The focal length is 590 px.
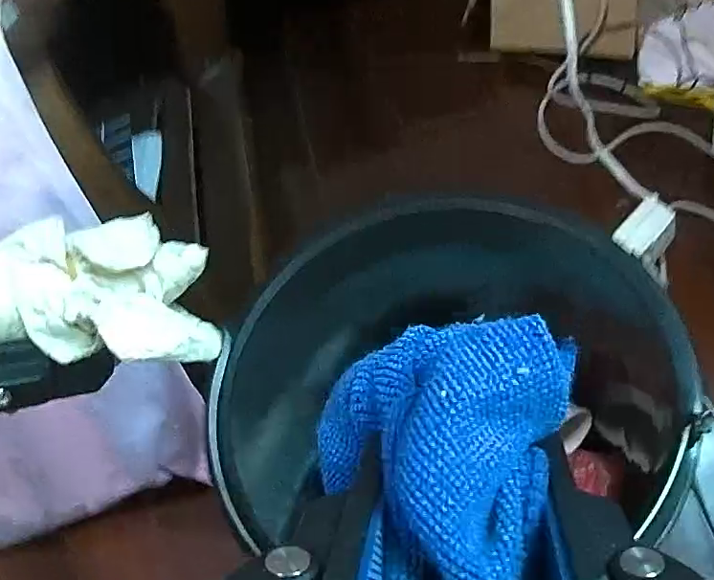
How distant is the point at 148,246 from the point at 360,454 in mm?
91

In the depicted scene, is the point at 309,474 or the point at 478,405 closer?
the point at 478,405

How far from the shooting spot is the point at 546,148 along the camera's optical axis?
2.123ft

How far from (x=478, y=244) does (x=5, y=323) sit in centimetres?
26.9

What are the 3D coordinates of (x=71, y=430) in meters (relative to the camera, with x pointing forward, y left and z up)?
(0.387, 0.213, -0.099)

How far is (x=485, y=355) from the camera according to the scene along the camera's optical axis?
9.8 centimetres

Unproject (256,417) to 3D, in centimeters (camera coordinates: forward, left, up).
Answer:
(32.3, 5.8, -7.1)

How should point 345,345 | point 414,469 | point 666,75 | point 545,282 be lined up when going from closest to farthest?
point 414,469 → point 545,282 → point 345,345 → point 666,75

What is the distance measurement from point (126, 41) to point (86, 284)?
708mm

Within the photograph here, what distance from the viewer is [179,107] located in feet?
2.338

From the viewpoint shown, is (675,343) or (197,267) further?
(675,343)

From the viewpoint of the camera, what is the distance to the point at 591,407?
375mm

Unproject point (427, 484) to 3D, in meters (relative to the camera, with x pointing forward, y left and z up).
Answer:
(0.085, -0.010, -0.029)

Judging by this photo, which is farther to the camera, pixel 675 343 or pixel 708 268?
pixel 708 268

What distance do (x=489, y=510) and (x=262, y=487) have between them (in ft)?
0.768

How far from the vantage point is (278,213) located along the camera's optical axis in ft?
2.250

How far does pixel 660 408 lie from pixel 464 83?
1.899ft

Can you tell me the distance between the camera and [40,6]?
8.33 inches

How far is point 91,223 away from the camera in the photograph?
272mm

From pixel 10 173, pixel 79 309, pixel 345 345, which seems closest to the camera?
pixel 79 309

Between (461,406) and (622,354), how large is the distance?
10.10 inches

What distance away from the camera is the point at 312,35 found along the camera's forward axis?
0.880m

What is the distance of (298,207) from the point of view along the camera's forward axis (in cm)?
68.5
